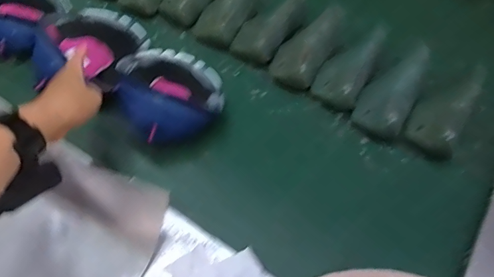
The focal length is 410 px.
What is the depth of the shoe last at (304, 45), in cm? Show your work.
Edge pixels: (335, 5), (284, 84)
Physical size ≈ 16.6 cm
Apparent size = sqrt((335 - 284)^2 + (84 - 5)^2) = 94 px
Distance = focal length * physical size / apparent size = 410 * 16.6 / 94 = 72.4 cm
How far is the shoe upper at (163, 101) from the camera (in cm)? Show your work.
Edge pixels: (116, 95), (224, 95)
Physical size ≈ 17.0 cm
Apparent size = 224 - 116 = 108 px
Distance = focal length * physical size / apparent size = 410 * 17.0 / 108 = 64.5 cm
